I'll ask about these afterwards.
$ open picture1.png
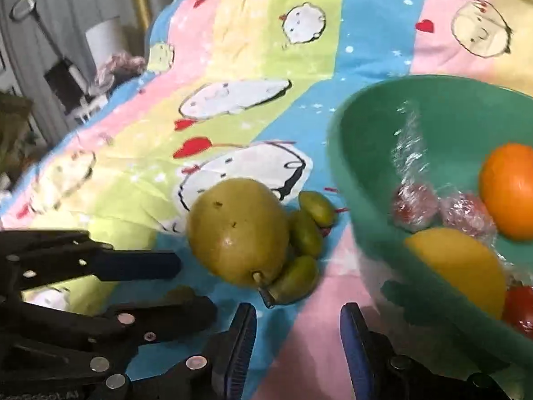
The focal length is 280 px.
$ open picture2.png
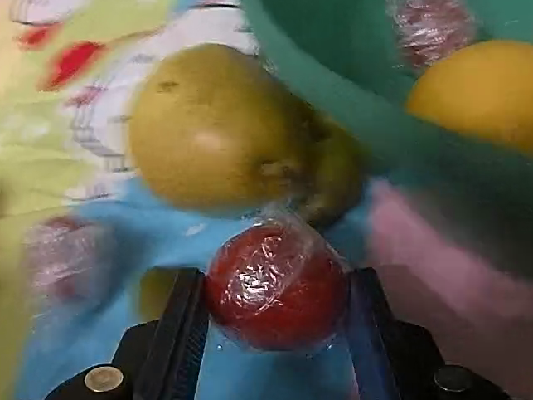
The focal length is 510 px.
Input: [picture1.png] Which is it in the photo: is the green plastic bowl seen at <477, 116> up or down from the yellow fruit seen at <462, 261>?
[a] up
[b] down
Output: [a]
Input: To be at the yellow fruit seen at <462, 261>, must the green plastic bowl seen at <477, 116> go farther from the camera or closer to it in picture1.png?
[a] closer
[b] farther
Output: [a]
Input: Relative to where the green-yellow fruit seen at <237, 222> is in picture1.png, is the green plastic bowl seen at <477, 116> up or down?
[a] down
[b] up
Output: [b]
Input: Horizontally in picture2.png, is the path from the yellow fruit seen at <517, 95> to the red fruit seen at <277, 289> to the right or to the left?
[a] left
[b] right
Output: [a]
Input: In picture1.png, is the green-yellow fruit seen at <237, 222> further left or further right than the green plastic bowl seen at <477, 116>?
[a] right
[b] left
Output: [b]
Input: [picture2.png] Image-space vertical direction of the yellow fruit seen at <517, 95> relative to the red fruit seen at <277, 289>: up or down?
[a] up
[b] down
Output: [a]
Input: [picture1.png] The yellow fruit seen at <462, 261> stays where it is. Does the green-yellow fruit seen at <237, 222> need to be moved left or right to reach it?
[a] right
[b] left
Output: [a]
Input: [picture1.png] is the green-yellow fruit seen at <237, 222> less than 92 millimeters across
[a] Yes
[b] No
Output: [a]
